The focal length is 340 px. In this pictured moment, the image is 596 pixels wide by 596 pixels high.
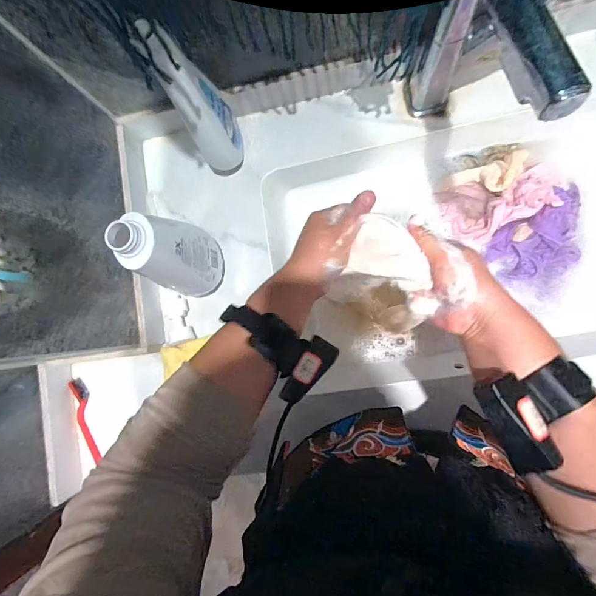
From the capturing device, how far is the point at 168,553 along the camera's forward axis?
226 millimetres

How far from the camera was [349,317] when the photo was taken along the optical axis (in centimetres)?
55.0

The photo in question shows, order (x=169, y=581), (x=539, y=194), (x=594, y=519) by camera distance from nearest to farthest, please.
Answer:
(x=169, y=581) < (x=594, y=519) < (x=539, y=194)

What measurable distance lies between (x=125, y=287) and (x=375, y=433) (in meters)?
0.373

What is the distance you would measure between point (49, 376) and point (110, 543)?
0.381 metres

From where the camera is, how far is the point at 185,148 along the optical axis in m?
0.548

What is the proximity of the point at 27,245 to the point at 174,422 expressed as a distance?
23.8 cm

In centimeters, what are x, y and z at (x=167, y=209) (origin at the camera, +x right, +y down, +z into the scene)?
(-20.8, -14.1, 54.7)

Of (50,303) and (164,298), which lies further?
(164,298)

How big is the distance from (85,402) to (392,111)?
0.644 metres

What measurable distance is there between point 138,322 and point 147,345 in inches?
1.38

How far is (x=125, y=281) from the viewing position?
47.6cm

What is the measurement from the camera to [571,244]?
0.499m

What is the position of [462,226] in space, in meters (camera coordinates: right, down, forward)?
(0.255, -0.112, 0.526)

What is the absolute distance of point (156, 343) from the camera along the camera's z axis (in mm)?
516

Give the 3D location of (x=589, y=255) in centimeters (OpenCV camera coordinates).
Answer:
(46.6, -6.9, 54.1)

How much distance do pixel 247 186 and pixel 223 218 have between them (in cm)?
6.2

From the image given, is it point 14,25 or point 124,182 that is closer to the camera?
point 14,25

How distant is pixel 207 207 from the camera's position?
54.3 centimetres

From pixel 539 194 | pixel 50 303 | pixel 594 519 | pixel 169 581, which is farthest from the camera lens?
pixel 539 194

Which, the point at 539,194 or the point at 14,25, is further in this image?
the point at 539,194

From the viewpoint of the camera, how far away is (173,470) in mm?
261

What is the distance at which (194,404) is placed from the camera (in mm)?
284
